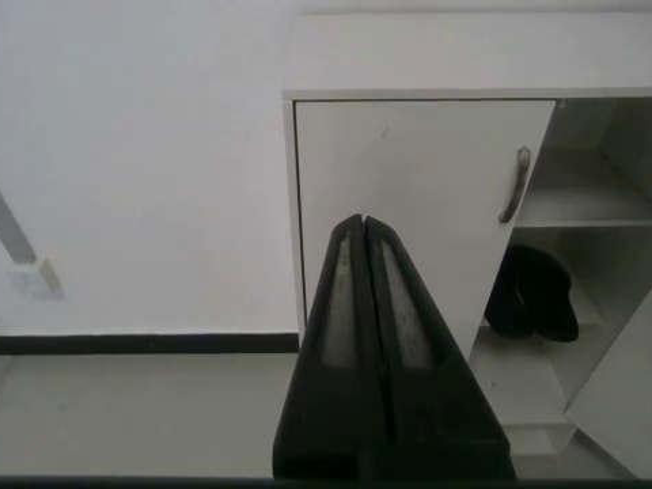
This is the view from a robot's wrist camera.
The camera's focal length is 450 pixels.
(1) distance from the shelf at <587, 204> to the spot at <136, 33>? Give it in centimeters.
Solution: About 72.8 cm
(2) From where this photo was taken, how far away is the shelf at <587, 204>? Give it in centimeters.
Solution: About 66.8 cm
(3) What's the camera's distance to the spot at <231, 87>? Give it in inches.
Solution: About 28.6 in
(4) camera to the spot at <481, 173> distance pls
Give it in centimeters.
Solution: About 48.9 cm
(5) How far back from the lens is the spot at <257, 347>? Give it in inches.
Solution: About 45.1 in
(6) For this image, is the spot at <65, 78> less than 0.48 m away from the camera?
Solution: Nope
